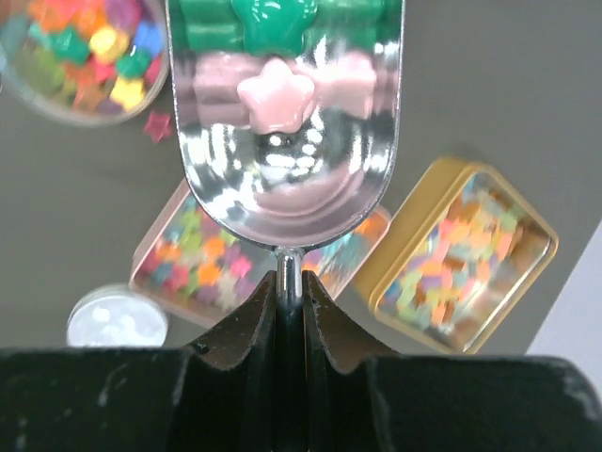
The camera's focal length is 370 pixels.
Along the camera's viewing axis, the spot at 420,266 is 0.437 meters out.
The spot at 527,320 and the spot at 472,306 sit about 0.139 meters from each other.
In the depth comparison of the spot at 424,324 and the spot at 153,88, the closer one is the spot at 153,88.
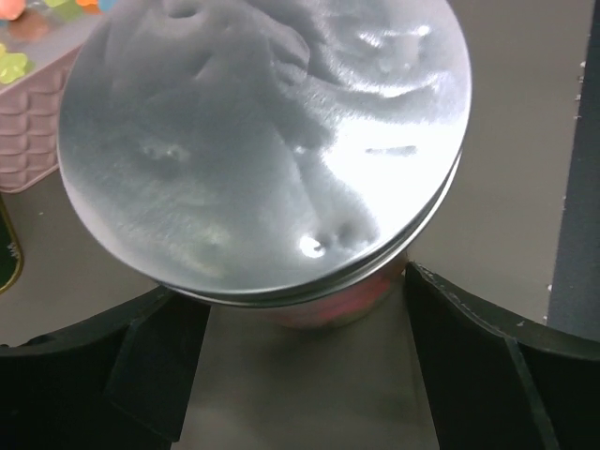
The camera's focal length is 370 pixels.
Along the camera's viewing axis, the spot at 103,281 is 0.173 meters out.
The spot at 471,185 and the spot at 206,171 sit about 0.132 meters from each other.
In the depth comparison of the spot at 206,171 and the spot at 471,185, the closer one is the spot at 206,171.
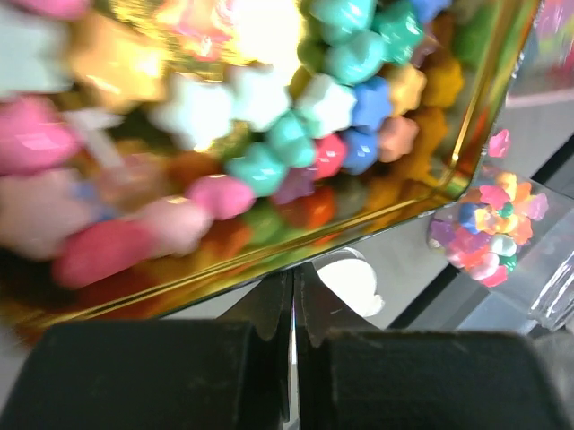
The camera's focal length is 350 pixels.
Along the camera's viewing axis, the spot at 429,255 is 0.304 meters out.
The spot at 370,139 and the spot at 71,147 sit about 0.116 meters from each other.
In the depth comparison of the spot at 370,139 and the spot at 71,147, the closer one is the spot at 71,147.
